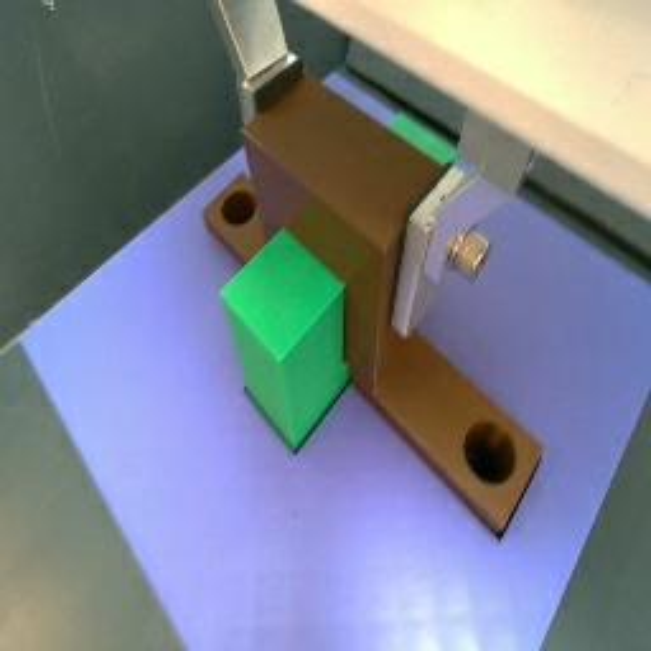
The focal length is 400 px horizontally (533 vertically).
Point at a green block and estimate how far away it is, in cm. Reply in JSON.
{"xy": [283, 308], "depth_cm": 12.9}
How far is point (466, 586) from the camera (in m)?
0.142
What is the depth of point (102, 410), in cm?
17.4
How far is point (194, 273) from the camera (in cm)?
20.6
